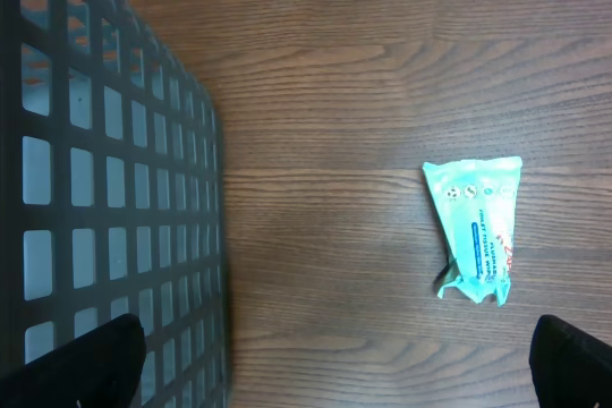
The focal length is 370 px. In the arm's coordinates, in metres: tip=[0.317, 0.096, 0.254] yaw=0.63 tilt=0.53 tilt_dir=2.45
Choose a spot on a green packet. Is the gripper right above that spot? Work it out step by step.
Green packet: at (472, 185)
Spot straight below the gripper: (370, 256)
Offset right in the image ≈ 0.091 m
Offset up in the image ≈ 0.066 m
Image right, in the arm's axes = (cos(yaw), sin(yaw)) = (cos(0.63), sin(0.63)) = (0.808, 0.589)
Image up, in the arm's axes = (-sin(yaw), cos(yaw)) = (-0.589, 0.808)
Move = offset right * image right + offset up * image up = 0.091 * (0.808, 0.589) + 0.066 * (-0.589, 0.808) = (0.035, 0.107) m
New position = tip + move = (0.317, 0.096) + (0.035, 0.107) = (0.352, 0.203) m
Distance to move = sqrt(0.035^2 + 0.107^2) = 0.113 m
Lined up (within 0.02 m)? 0.113 >= 0.02, so no
